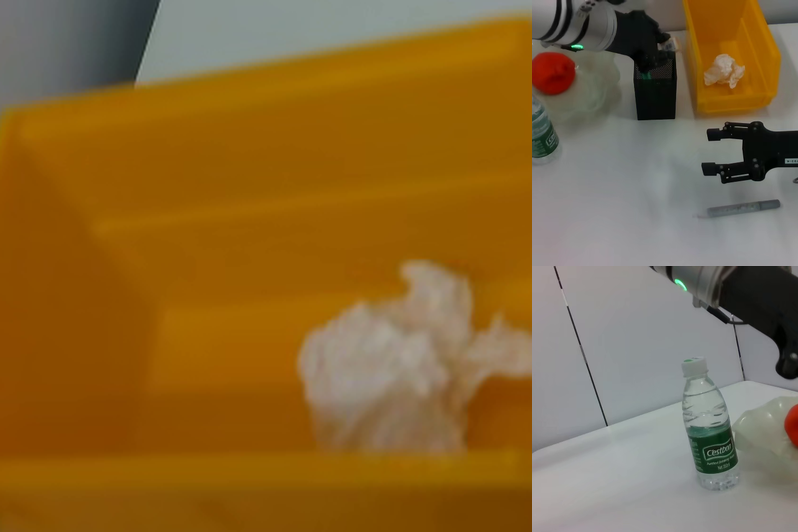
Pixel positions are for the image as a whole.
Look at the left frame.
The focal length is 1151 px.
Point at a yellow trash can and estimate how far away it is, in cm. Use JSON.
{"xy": [55, 298], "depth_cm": 37.6}
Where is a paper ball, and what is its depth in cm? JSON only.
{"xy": [406, 362], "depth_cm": 34.9}
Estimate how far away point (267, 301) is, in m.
0.424
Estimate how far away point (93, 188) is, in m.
0.390
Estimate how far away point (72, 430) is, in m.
0.374
